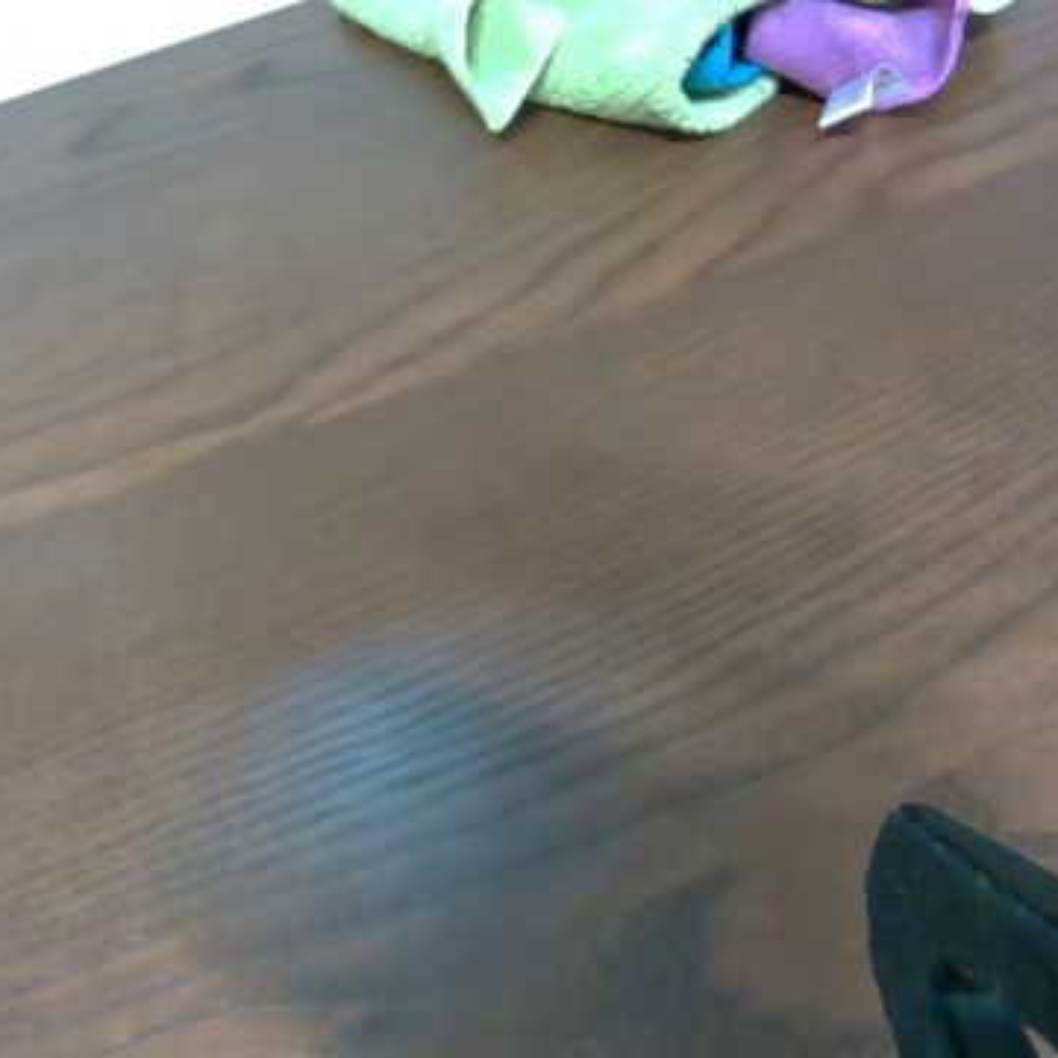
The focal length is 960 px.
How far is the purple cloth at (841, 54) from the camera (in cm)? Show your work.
Real span ≈ 7.5 cm
Endpoints: (745, 54), (956, 54)
Apparent span = 956 - 745 = 211 px
Distance from the camera = focal length · real span / apparent span = 960 · 7.5 / 211 = 34.1 cm
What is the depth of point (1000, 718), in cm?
21.5
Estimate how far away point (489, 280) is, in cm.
34.9
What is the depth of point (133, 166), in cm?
45.5
